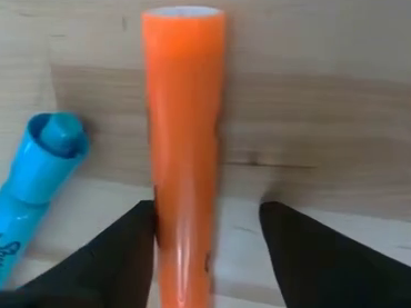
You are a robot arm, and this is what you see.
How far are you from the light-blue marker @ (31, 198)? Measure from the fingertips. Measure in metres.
The fingertips are 0.05 metres from the light-blue marker @ (31, 198).

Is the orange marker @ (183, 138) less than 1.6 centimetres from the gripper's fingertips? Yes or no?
No.

